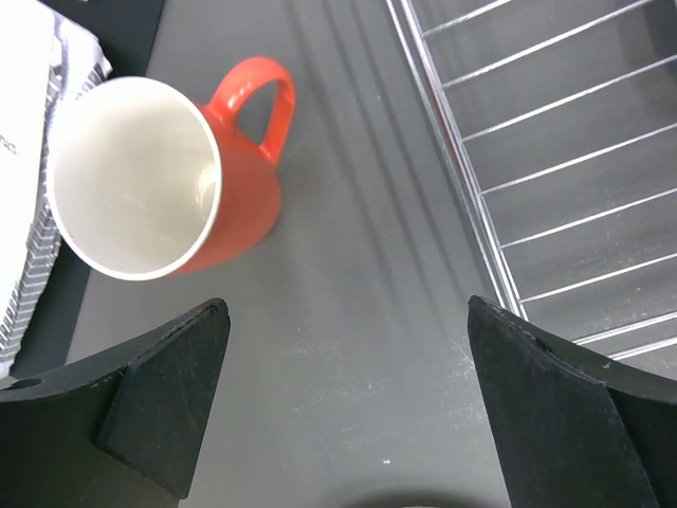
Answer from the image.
[request] With pixel x increasing to the right, is the orange mug's x-coordinate minus the image centre's x negative or positive?
1) negative 2) positive
[reply] 1) negative
[request] To move the dish rack @ (548,95) farther from the middle of the picture, which way would it have to go, right or left?
1) right 2) left
[reply] 1) right
[request] To get the orange mug centred in the shot as soon as possible, should the camera turn left or right?
1) right 2) left
[reply] 2) left
